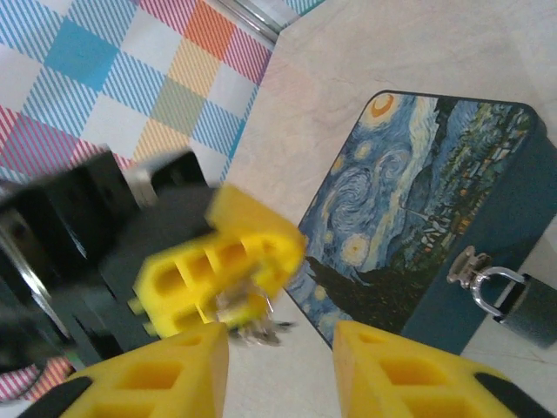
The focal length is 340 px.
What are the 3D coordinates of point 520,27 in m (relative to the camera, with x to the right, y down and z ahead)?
(0.197, -0.147, 0.272)

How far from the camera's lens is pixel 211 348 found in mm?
75

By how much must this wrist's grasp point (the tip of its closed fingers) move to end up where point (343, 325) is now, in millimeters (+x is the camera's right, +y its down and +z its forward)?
(16, -6, -8)

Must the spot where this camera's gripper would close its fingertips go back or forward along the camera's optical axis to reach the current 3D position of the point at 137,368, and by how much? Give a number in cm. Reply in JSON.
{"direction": "back", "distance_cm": 2.3}

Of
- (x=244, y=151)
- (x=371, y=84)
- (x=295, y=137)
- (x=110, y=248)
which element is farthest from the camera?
(x=244, y=151)

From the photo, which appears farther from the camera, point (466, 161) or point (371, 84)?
point (371, 84)

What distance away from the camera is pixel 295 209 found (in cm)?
43.4

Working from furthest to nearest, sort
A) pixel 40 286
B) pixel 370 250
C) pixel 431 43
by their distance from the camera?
pixel 431 43 > pixel 370 250 > pixel 40 286

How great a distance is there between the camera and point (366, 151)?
0.829 ft

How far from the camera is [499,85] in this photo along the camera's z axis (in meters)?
0.268

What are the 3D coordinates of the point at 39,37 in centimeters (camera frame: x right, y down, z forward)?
(-37.4, -27.4, 54.0)

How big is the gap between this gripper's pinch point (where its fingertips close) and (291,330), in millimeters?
283

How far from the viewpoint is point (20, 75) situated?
20.85 inches

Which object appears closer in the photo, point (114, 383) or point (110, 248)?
point (114, 383)

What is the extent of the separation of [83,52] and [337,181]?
0.540 metres

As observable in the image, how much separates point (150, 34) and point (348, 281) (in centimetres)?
61.5

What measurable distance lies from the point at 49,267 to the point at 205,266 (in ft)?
0.178

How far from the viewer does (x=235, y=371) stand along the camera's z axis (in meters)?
0.415

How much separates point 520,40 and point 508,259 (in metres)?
0.184

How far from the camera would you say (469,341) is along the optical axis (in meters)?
0.222

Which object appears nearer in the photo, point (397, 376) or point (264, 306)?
point (397, 376)

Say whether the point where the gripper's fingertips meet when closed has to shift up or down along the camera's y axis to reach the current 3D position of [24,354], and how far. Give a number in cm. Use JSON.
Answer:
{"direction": "down", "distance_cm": 2.0}

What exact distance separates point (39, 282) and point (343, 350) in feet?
0.334

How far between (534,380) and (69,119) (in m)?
0.665

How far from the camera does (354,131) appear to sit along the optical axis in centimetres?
27.2

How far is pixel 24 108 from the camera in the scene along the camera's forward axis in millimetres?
535

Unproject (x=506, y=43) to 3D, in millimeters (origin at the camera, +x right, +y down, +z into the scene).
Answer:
(189, -136, 277)
